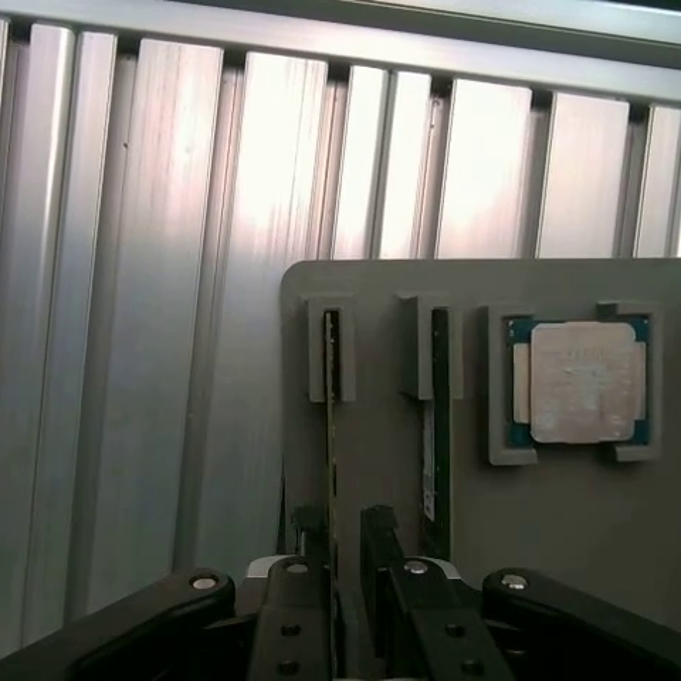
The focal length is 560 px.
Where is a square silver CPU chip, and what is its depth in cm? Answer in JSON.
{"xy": [583, 382], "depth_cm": 19.8}
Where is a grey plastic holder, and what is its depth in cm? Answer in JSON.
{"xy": [569, 545], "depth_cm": 21.3}
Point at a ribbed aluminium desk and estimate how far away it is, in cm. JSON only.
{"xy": [73, 355], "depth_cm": 21.0}
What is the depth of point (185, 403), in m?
0.213
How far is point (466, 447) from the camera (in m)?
0.209
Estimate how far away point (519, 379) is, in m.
0.198
